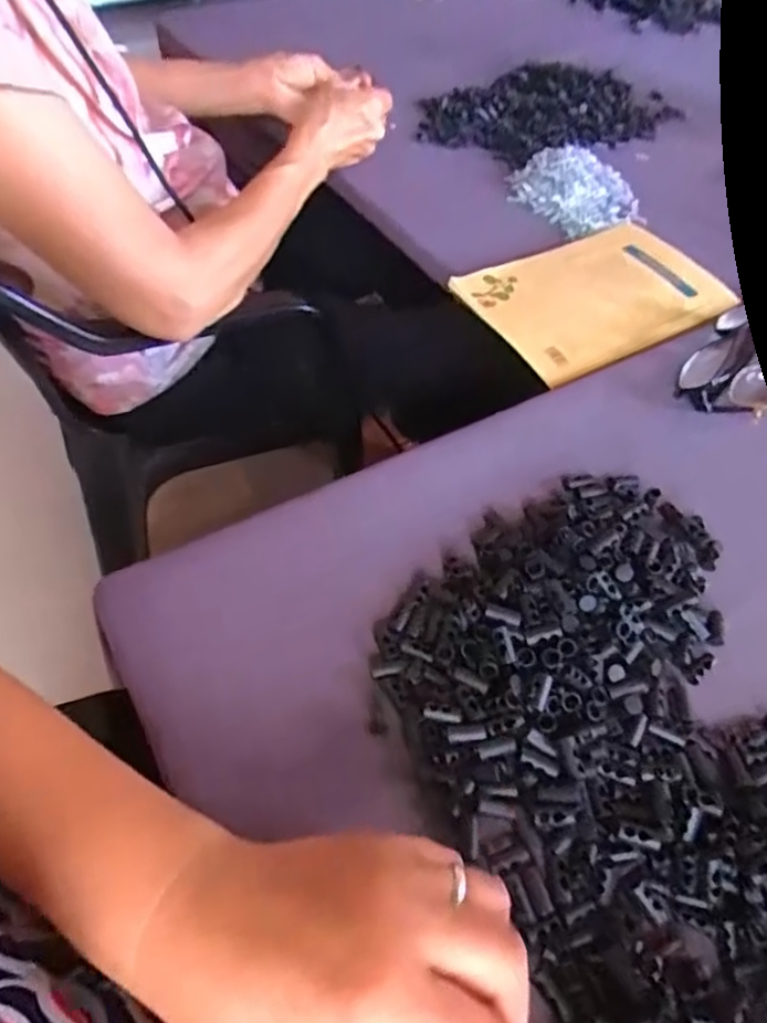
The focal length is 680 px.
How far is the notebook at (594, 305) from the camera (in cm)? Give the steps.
Edges: (448, 281), (738, 301)
Actual size ≈ 24.5 cm
Size in the image = √((738 - 448)² + (301 - 281)²) = 291 px
Distance = focal length × actual size / size in the image = 680 × 24.5 / 291 = 57.3 cm
